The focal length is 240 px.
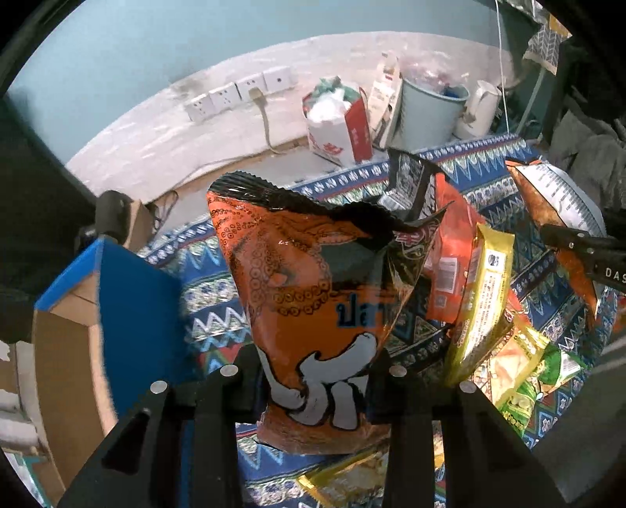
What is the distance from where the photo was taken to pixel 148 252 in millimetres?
260

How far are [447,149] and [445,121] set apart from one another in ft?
1.683

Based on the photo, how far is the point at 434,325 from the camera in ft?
0.689

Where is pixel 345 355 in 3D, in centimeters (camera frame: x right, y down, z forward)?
(1.1, 2.8, 6.9)

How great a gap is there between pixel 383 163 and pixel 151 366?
31.6 cm

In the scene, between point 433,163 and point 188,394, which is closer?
point 188,394

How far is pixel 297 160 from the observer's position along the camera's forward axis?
794 millimetres

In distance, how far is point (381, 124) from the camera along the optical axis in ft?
2.228

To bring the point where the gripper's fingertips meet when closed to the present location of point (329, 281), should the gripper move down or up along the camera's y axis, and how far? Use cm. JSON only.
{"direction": "up", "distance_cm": 2.9}

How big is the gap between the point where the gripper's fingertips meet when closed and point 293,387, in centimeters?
6.0

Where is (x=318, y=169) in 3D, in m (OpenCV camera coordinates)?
(0.025, -0.317, 0.770)

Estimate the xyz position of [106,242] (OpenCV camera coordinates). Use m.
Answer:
(-0.169, -0.017, 0.144)

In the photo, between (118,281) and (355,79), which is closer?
(118,281)

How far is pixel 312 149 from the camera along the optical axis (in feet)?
2.537

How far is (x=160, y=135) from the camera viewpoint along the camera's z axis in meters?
0.578

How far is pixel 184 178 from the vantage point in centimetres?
76.8

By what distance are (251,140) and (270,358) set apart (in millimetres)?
835

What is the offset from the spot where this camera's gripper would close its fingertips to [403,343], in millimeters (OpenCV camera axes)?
(87, 41, 76)

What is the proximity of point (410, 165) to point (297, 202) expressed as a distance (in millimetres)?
195

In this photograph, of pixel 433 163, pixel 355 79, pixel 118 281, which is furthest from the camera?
pixel 355 79

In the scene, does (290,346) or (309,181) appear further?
(309,181)

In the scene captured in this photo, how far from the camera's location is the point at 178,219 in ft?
2.513

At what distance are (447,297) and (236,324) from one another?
7.48 inches

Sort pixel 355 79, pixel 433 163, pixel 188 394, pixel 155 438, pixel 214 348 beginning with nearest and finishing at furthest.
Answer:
pixel 155 438 < pixel 188 394 < pixel 214 348 < pixel 433 163 < pixel 355 79

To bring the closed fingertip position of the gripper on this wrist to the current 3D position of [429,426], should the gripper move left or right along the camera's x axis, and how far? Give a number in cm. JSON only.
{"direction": "right", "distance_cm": 3.3}

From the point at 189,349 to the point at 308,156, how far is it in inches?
29.94

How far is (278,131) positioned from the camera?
0.744 meters
